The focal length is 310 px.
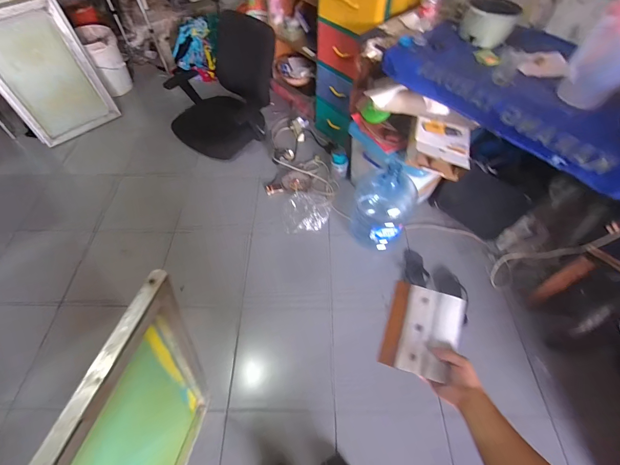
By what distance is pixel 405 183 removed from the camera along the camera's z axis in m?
1.385

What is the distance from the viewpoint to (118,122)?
222.5 centimetres

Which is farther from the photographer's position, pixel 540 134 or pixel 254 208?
pixel 254 208

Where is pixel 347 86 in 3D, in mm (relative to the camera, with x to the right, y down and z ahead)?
(202, -779, 1677)

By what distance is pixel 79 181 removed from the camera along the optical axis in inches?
73.30

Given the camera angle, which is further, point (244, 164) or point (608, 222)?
point (244, 164)

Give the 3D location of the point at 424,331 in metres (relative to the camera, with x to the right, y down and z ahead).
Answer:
(0.205, 0.177, 0.562)

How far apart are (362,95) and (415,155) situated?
378 mm

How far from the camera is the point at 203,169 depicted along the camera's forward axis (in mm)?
1988

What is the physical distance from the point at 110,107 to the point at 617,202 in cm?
269.4

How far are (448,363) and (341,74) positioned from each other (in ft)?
5.203

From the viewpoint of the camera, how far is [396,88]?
4.199 feet

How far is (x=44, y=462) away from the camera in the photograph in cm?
32.5

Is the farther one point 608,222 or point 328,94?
point 328,94

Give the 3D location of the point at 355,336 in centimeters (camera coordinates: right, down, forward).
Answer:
(19.5, 45.2, 135.7)

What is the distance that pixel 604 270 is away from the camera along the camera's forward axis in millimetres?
1060

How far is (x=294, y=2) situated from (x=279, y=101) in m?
0.590

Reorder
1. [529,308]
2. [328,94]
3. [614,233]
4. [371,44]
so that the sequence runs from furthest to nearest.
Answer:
[328,94] > [529,308] > [371,44] > [614,233]

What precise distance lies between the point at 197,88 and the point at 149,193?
0.909 meters

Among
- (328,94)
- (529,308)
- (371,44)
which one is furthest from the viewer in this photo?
(328,94)

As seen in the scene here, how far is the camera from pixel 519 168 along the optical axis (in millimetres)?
1347

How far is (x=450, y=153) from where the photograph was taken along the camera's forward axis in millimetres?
1330

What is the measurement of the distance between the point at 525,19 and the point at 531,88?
22.43 inches
